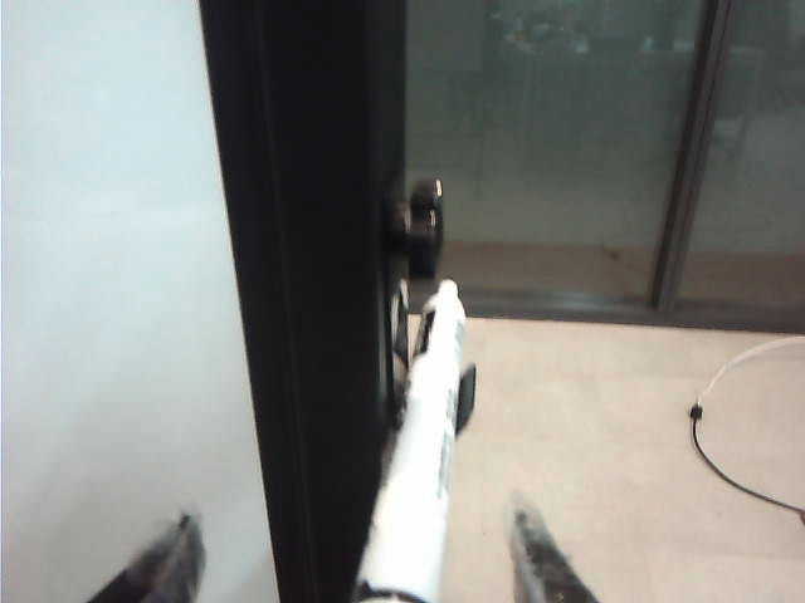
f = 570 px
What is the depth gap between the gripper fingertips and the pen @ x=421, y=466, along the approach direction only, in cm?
That'd be 2.2 cm.
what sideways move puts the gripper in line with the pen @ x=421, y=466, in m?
0.011 m right, approximately.
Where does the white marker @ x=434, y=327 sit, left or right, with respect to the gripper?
My answer: right.
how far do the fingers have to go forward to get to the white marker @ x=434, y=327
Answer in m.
Roughly 0.080 m.
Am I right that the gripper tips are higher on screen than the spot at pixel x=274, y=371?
No.
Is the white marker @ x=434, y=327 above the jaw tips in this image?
Yes.
